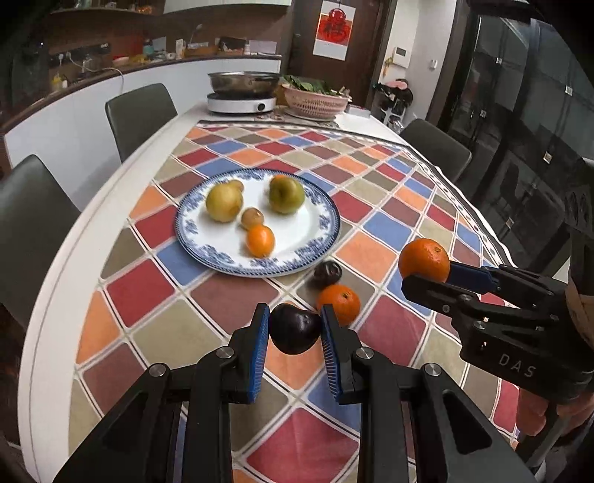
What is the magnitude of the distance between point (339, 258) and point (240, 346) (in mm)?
206

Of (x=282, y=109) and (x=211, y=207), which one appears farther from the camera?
(x=282, y=109)

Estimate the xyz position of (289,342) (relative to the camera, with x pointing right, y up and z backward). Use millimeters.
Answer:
(-3, -43, -104)

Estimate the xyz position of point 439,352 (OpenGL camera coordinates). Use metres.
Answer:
(0.160, -0.110, -0.199)

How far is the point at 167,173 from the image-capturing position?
35.4 centimetres

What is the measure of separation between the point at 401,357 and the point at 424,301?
99mm

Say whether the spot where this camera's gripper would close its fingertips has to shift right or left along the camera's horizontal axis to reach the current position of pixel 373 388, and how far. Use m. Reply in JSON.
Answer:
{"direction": "right", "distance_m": 0.024}

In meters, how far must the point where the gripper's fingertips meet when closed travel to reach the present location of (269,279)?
0.111

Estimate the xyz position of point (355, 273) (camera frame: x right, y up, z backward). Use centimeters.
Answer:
(7.1, -2.4, -26.0)

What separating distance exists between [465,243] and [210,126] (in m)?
0.694

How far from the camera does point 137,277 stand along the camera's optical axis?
210 millimetres

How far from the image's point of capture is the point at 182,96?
1.362 meters

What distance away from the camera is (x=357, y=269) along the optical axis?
265 mm

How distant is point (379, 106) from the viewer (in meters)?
1.765

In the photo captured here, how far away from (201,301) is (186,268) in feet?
0.155

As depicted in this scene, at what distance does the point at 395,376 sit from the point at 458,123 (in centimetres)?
206.7

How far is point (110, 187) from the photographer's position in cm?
31.5

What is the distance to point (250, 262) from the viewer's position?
0.237 meters

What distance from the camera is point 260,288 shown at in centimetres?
23.0

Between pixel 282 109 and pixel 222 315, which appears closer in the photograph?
pixel 222 315

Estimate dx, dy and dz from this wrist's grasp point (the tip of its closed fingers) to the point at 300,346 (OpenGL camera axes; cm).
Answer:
(0.3, -1.2, 2.4)

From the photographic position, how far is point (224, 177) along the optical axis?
340 millimetres

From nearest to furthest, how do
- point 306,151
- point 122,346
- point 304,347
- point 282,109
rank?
point 304,347 < point 122,346 < point 306,151 < point 282,109

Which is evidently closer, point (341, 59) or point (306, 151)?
point (306, 151)

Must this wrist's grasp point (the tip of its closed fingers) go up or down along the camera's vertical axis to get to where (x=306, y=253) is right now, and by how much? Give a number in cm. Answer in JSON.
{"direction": "up", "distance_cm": 3.4}

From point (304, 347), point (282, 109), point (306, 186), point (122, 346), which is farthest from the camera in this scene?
point (282, 109)

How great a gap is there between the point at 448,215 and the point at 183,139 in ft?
2.114
